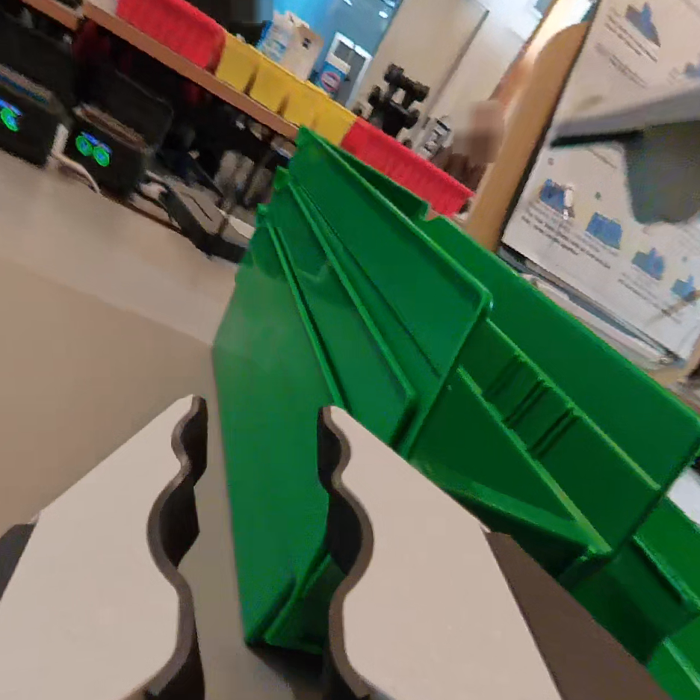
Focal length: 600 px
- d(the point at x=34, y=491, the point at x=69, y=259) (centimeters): 24.8
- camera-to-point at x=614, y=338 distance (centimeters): 65.4
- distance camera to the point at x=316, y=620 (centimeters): 20.7
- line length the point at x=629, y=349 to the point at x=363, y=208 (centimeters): 48.3
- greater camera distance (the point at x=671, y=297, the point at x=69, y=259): point at x=671, y=297
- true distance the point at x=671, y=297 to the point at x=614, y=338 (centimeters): 8.7
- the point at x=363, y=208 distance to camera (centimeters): 27.6
